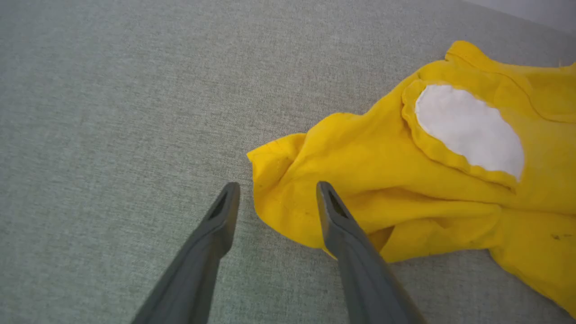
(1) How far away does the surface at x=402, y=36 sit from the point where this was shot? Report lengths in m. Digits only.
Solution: 0.199
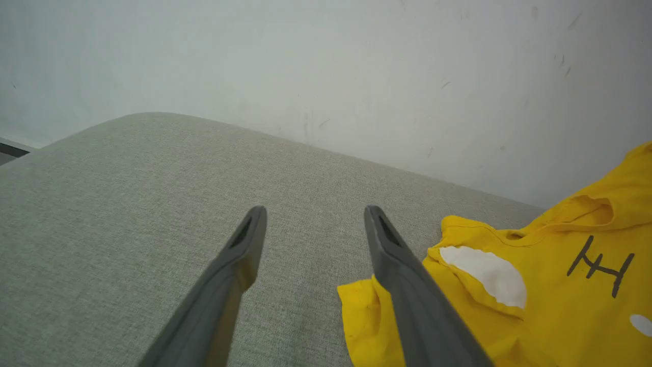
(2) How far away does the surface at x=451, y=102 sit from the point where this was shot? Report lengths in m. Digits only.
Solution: 0.466
